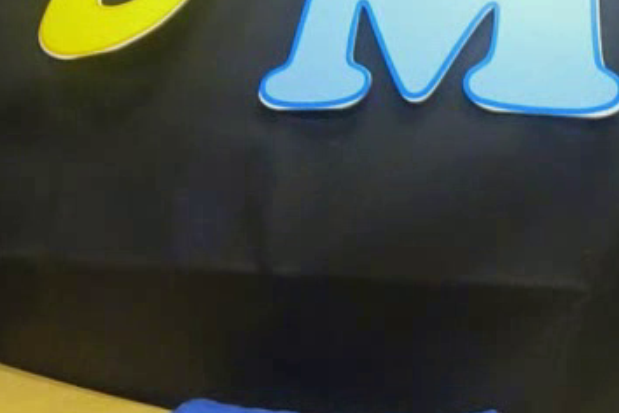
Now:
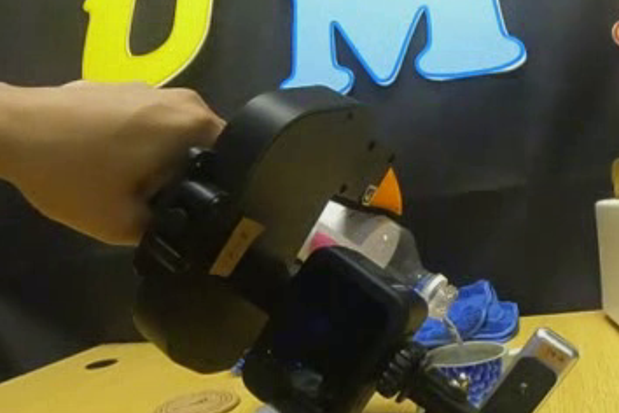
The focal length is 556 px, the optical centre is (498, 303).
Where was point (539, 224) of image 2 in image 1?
[590, 349]
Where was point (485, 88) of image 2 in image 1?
[554, 136]
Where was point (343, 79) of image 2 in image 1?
[356, 82]
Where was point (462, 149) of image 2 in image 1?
[504, 219]
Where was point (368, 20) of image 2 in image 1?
[413, 7]
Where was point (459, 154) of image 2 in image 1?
[497, 226]
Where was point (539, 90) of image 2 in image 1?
out of view
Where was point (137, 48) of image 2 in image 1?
out of view
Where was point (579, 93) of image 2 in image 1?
out of view
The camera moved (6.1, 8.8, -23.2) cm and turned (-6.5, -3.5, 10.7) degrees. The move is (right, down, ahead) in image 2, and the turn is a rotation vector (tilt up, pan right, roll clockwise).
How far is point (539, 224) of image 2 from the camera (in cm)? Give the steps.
Same point in image 1: (590, 349)
Lens distortion: too large to triangulate
Depth by eye ≈ 73.7 cm
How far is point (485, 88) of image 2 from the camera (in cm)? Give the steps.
Same point in image 1: (554, 136)
Lens distortion: too large to triangulate
Depth by eye ≈ 69.8 cm
